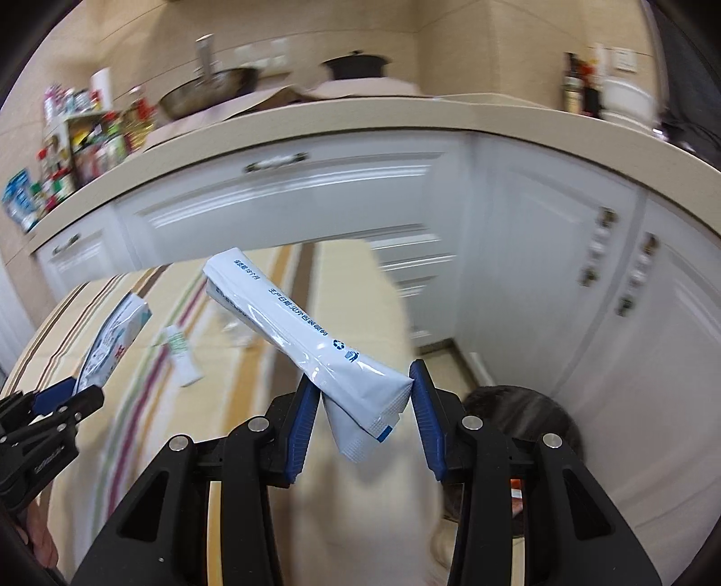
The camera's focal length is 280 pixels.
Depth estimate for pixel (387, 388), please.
Roughly 100 millimeters.
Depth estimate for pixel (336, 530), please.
Roughly 118 millimeters.
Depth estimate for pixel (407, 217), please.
Roughly 586 millimeters.
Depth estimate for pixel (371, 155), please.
Roughly 482 millimeters.
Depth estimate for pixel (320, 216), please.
Roughly 539 millimeters.
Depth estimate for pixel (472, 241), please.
Roughly 630 millimeters.
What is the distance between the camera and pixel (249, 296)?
Depth: 117 millimeters.
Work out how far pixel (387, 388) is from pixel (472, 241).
The distance is about 617 millimeters.
